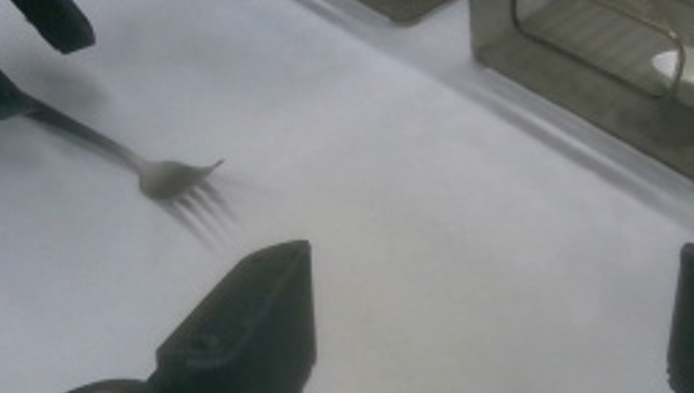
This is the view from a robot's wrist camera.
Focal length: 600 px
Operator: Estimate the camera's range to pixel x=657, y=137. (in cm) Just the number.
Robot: 23.4
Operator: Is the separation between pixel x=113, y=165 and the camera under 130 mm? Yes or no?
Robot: no
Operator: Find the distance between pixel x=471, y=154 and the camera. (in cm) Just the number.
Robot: 26.8
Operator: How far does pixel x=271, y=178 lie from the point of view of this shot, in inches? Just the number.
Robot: 11.1
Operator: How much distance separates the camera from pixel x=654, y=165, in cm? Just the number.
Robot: 24.3
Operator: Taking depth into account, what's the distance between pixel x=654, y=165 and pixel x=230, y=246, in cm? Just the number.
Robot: 18.5
